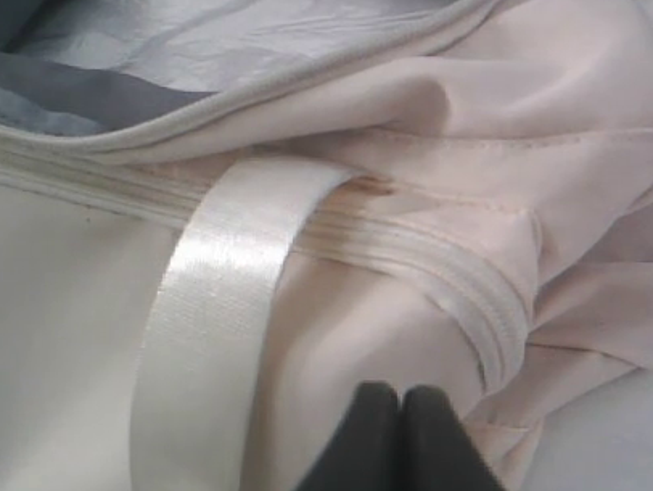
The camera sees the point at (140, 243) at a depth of 232 millimetres.
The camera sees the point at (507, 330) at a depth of 160 millimetres.
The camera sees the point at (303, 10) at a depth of 375 millimetres.
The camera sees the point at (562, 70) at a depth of 177 millimetres.
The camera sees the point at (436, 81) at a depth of 182 millimetres.
